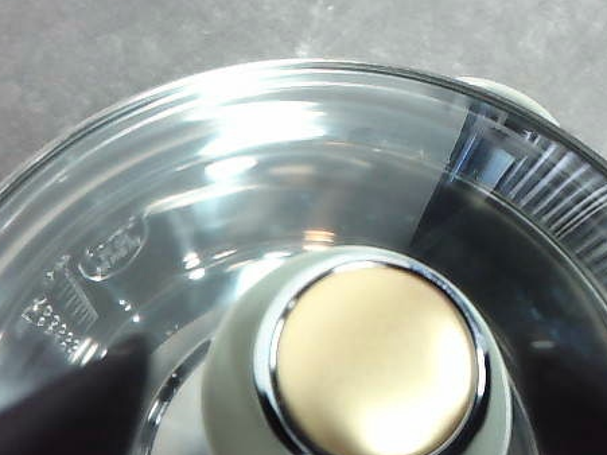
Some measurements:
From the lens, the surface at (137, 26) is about 0.407 meters away.
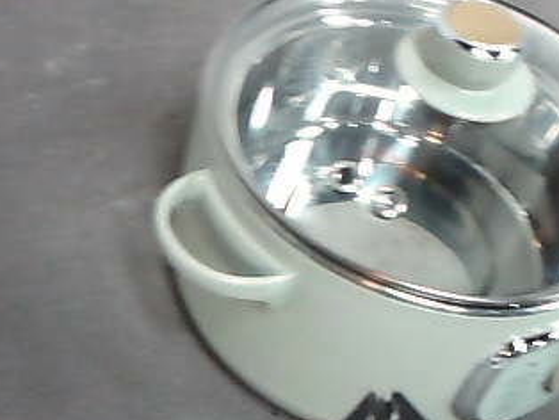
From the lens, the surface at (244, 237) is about 0.356 meters away.
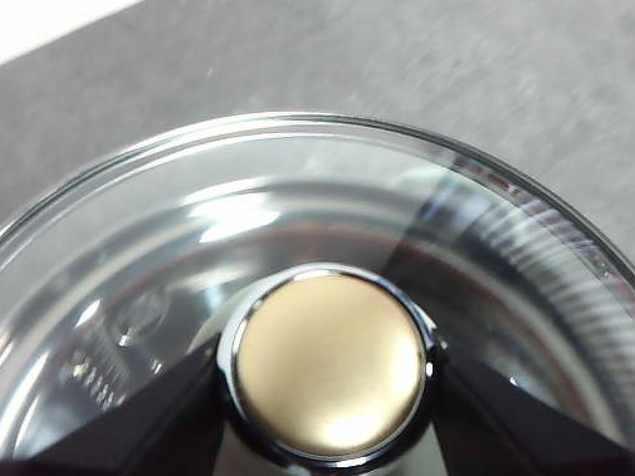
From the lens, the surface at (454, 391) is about 0.104 meters away.
